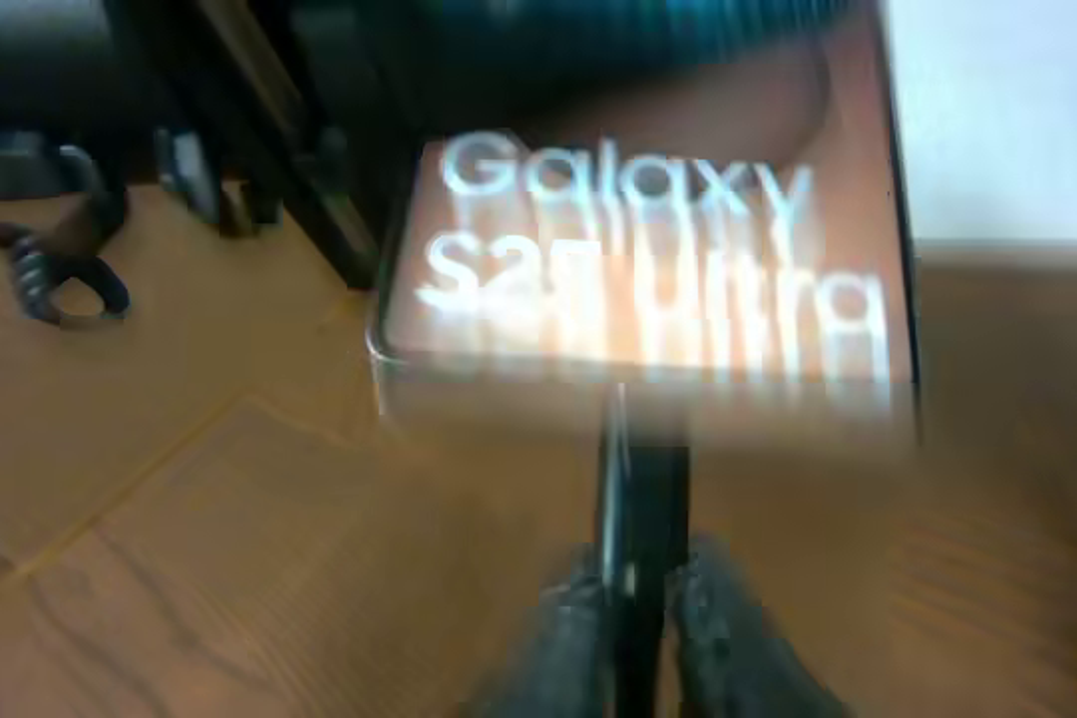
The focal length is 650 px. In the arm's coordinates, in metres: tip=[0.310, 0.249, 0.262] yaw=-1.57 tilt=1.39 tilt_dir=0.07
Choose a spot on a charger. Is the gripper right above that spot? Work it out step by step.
Charger: at (647, 483)
Spot straight below the gripper: (627, 593)
Gap right in the picture ≈ 0.009 m
Gap up in the picture ≈ 0.005 m
Picture right, in the arm's axes = (cos(yaw), sin(yaw)) = (cos(-1.57), sin(-1.57)) = (0.001, -1.000)
Picture up, in the arm's axes = (-sin(yaw), cos(yaw)) = (1.000, 0.001)
Move = gap right × picture right + gap up × picture up = 0.009 × (0.001, -1.000) + 0.005 × (1.000, 0.001) = (0.005, -0.009) m
Target = tip + move = (0.310, 0.249) + (0.005, -0.009) = (0.315, 0.240) m
Distance to move = √(0.005² + (-0.009)²) = 0.010 m
Lined up (within 0.02 m)? 0.010 < 0.02, so yes
